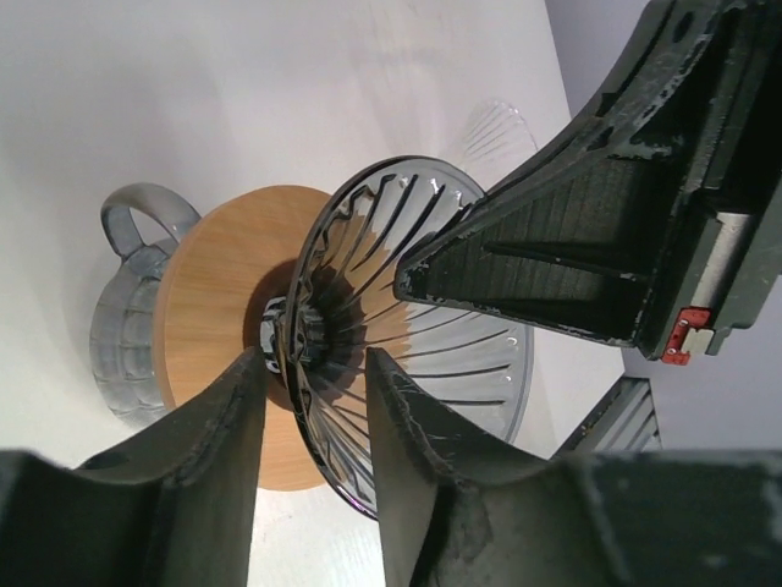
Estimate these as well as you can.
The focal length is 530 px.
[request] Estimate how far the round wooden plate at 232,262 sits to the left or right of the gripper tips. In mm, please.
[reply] 30 millimetres to the left
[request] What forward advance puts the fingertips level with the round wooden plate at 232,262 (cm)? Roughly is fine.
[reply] roughly 5 centimetres
